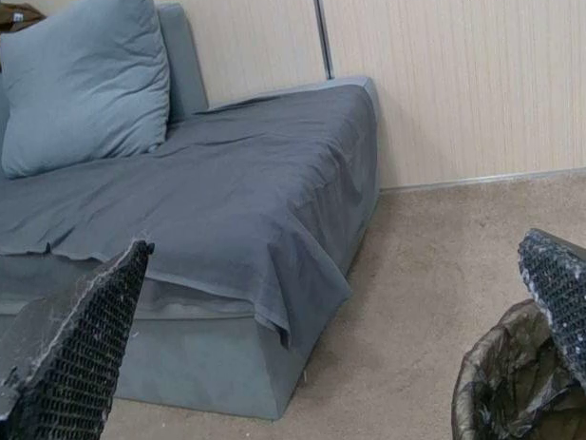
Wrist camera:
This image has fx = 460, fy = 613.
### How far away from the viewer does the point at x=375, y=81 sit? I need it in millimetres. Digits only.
1372

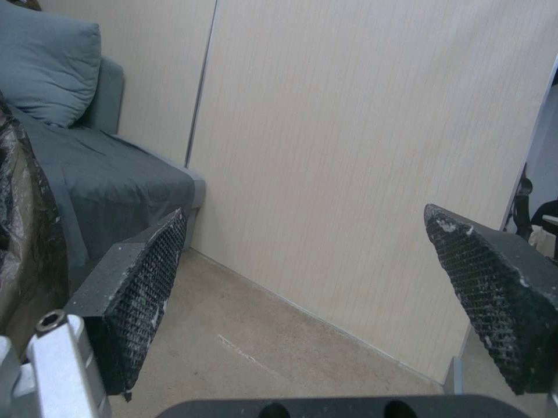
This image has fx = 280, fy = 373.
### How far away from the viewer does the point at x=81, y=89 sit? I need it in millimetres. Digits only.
1287

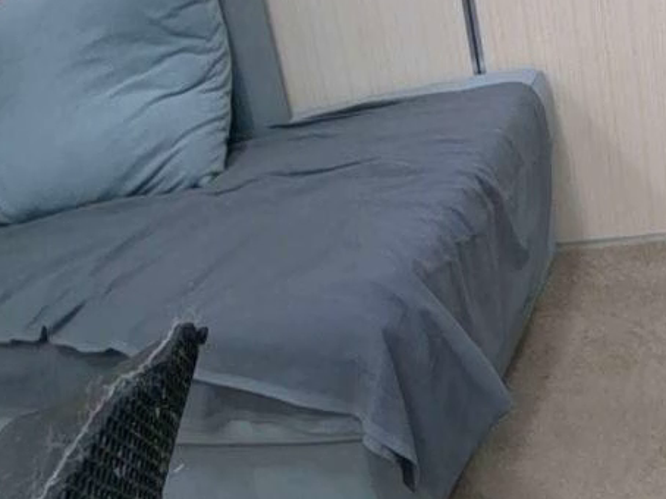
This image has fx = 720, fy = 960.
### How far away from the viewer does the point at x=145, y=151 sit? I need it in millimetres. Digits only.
1367

